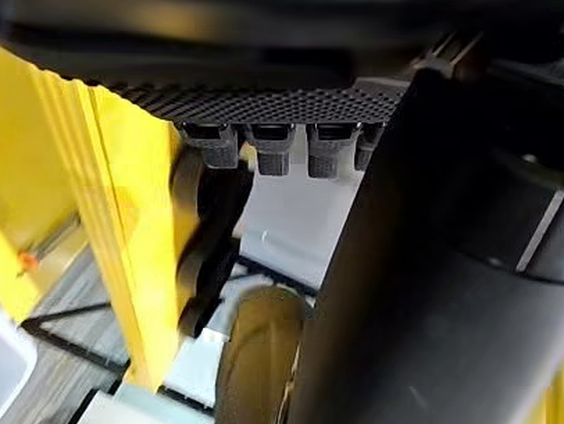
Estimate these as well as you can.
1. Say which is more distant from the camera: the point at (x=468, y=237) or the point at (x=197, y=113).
point at (x=197, y=113)
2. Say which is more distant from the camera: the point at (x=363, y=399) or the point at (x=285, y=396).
point at (x=285, y=396)
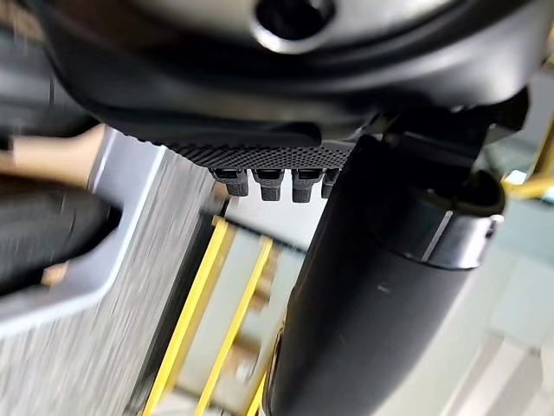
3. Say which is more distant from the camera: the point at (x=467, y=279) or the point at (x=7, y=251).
point at (x=7, y=251)
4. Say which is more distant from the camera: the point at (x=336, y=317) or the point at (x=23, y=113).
point at (x=23, y=113)
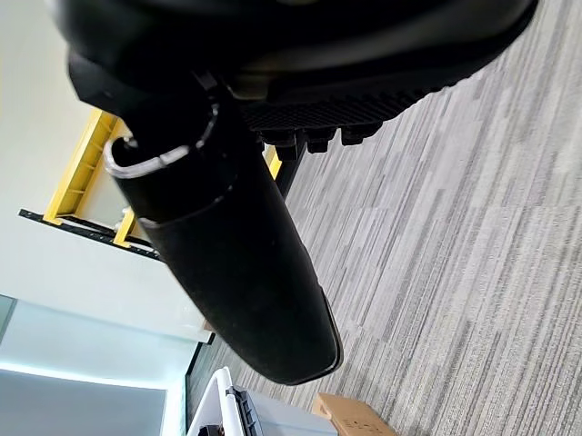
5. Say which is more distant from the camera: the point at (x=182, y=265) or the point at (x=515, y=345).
point at (x=515, y=345)
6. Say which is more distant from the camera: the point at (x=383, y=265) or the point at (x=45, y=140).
point at (x=45, y=140)
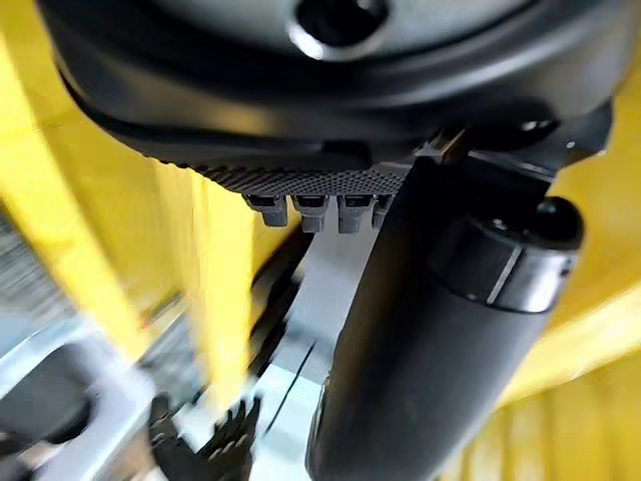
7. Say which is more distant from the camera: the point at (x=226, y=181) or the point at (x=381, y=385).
point at (x=226, y=181)
